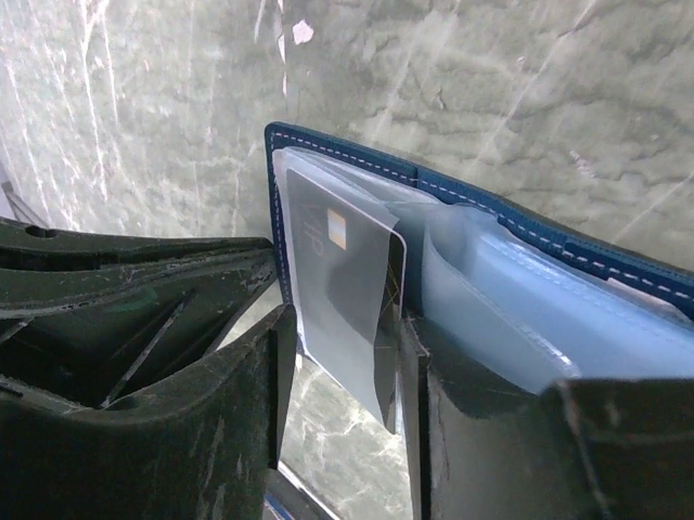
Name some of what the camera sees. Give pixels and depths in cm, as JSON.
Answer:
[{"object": "holder", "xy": [548, 238], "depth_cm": 10.4}]

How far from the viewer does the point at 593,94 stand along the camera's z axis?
0.088m

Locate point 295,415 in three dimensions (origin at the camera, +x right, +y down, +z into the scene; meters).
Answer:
(-0.028, 0.085, 0.257)

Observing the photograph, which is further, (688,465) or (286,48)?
(286,48)

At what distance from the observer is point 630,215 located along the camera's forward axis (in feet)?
0.304

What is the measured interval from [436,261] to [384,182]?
2.8 cm

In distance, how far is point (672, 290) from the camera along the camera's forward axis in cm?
9.0

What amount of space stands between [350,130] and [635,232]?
0.262 ft

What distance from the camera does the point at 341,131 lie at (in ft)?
0.462

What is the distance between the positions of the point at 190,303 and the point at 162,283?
1.5cm

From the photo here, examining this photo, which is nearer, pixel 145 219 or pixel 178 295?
pixel 178 295

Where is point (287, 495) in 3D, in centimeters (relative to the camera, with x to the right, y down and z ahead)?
(-4.0, 16.0, 32.1)

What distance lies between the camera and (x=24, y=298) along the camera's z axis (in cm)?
13.1

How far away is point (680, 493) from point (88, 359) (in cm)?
17.0

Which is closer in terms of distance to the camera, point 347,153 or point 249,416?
point 249,416

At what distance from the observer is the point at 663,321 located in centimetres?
8.9

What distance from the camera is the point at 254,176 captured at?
0.184 metres

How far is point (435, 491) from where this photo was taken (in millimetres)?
87
